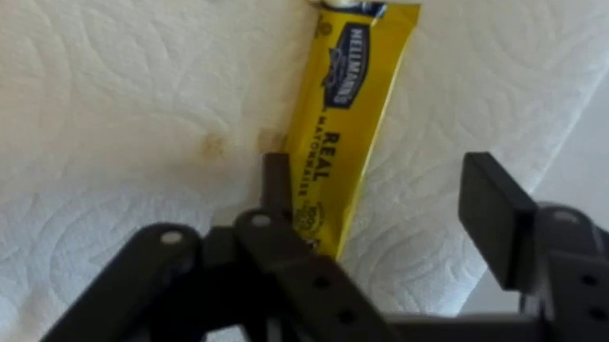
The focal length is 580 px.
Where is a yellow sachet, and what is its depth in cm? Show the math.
Position in the image: (348, 128)
Opposite edges: (295, 105), (377, 131)
Size in the image = sqrt((377 - 295)**2 + (131 - 105)**2) = 86 px
True size ~ 2.4 cm
Depth = focal length * true size / size in the image = 580 * 2.4 / 86 = 16.2 cm
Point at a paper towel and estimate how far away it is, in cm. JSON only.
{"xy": [82, 85], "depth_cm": 14.4}
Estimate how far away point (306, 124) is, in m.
0.15
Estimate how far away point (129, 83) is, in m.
0.15
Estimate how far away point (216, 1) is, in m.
0.14
